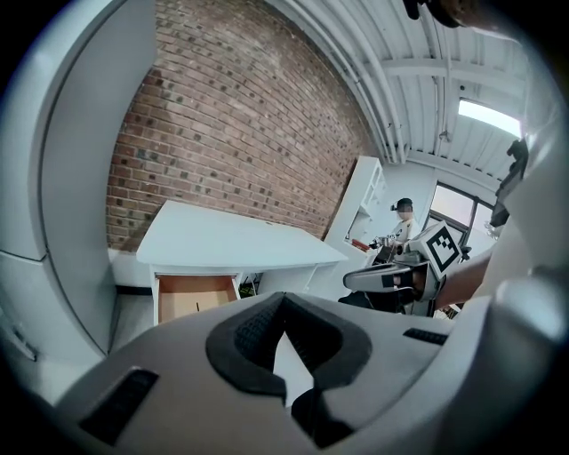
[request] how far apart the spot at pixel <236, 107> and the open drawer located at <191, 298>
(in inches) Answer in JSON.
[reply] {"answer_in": 42.3}
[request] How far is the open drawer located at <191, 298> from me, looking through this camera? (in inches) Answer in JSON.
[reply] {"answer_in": 17.6}
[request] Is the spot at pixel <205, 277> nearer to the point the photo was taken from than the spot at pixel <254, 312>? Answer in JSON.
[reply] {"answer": false}
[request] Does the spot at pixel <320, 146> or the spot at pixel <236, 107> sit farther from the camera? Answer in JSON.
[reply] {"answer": "spot at pixel <320, 146>"}
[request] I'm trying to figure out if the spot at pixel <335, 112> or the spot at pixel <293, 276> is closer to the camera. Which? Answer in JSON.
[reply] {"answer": "spot at pixel <293, 276>"}
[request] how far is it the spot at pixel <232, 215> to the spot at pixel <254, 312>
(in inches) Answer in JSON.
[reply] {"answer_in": 36.5}
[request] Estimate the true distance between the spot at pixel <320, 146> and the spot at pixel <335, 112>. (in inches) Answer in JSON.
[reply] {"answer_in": 18.2}
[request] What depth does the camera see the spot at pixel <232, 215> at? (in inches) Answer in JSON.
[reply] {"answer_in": 36.1}
